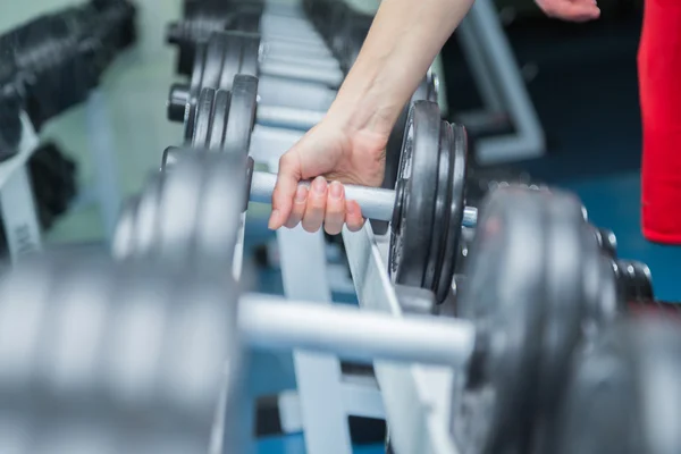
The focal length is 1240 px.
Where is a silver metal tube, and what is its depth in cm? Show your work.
Position in the image: (354, 331)
Endpoints: (238, 320), (472, 345)
Span in the image = √((472 − 238)² + (345 − 320)²) = 235 px
Real span ≈ 15.2 cm
Distance from the camera = focal length × real span ÷ span in the image = 1240 × 15.2 ÷ 235 = 80.2 cm
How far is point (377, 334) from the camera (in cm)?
79.8
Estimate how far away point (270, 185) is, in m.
1.142
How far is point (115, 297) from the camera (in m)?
0.732
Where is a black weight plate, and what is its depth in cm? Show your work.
Position in the image: (414, 196)
Endpoints: (405, 283), (426, 101)
Span in the image = √((426 − 405)² + (283 − 101)²) = 183 px
Real span ≈ 15.3 cm
Distance from the camera = focal length × real span ÷ span in the image = 1240 × 15.3 ÷ 183 = 103.7 cm
